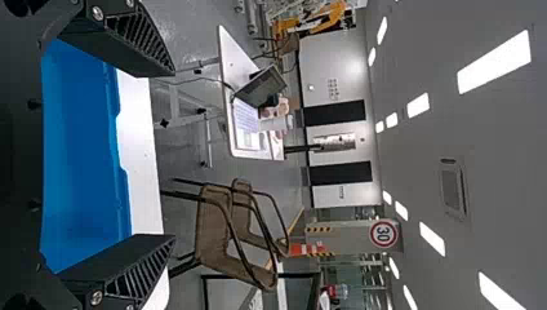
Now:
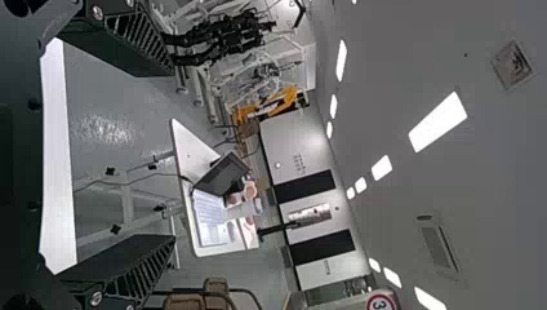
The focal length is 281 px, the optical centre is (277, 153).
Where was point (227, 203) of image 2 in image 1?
[261, 115]
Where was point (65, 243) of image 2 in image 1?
[146, 121]
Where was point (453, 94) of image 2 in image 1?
[523, 34]
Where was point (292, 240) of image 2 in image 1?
[312, 163]
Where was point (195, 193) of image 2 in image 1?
[235, 100]
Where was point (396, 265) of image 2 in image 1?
[408, 201]
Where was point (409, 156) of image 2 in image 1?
[451, 97]
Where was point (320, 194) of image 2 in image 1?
[349, 123]
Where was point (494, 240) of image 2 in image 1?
[512, 193]
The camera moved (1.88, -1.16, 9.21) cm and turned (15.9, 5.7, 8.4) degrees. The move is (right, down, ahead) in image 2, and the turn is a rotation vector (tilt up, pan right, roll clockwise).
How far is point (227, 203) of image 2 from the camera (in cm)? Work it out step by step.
Same point in image 1: (261, 115)
Lens distortion: small
Without the rotation = (261, 115) rotated by (-15.9, -5.7, -8.4) degrees = (233, 198)
Disparity in x = 233 - 227 = 6 px, too small to triangulate
Depth ~ 166.4 cm
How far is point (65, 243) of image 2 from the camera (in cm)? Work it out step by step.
Same point in image 1: (146, 121)
Lens distortion: small
Without the rotation = (146, 121) rotated by (-15.9, -5.7, -8.4) degrees = (110, 223)
Disparity in x = 110 - 65 = 45 px
Pixels from centre = 110 - 277 = -167 px
Depth = (focal length * move right - pixels from centre * move ahead) / disparity = (281 * 1.88 - (-167) * 9.21) / 45 = (528.28 - (-1538.07)) / 45 = 2066.35 / 45 = 45.9 cm
